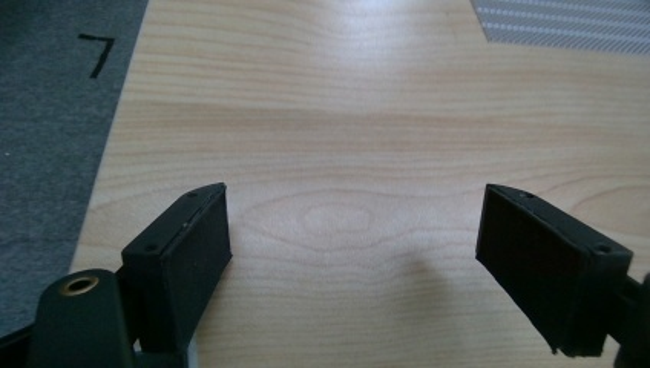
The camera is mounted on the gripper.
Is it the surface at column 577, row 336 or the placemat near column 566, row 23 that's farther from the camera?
placemat near column 566, row 23
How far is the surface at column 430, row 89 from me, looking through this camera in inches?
6.0
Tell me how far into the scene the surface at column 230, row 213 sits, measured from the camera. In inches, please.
4.4
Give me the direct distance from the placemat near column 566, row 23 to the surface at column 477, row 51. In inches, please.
2.9
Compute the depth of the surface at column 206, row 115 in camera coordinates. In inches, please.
5.0
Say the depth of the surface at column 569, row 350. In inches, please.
2.7
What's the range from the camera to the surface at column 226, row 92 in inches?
5.3
